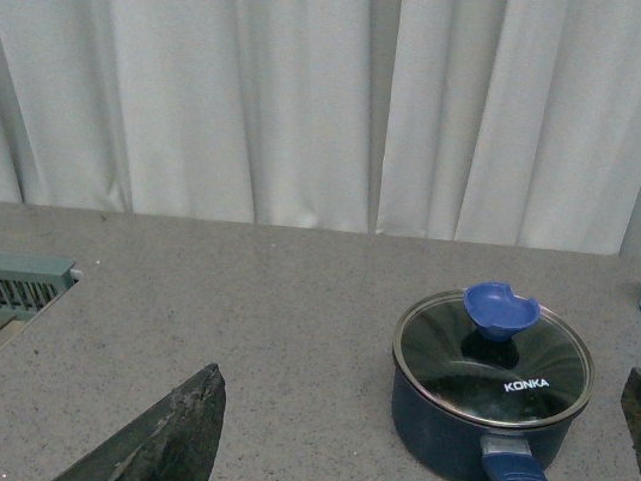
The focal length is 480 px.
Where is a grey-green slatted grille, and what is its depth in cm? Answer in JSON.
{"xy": [26, 280], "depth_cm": 62.3}
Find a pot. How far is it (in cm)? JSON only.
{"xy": [484, 407], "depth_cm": 34.8}
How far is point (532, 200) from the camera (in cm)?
72.1
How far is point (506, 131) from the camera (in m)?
0.64
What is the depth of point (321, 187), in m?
0.72
